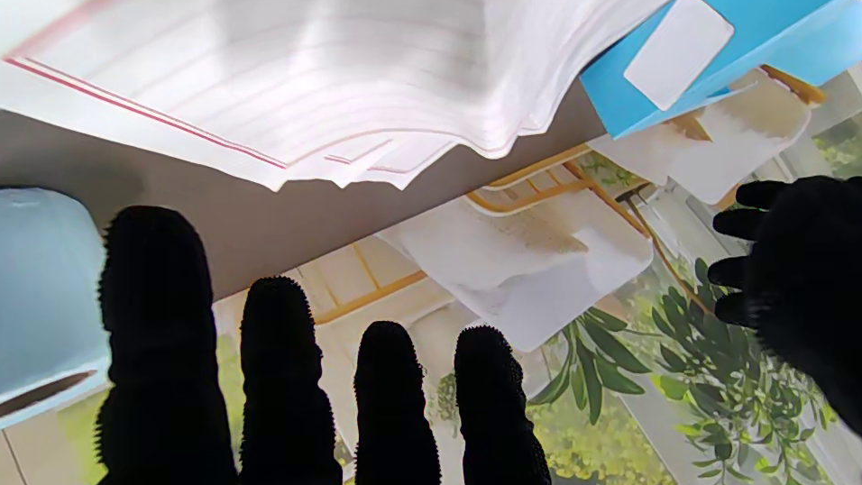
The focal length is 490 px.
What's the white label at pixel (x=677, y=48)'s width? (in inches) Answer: Somewhere near 1.6 inches.
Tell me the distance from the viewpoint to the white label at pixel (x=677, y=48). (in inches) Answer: Close to 12.7 inches.
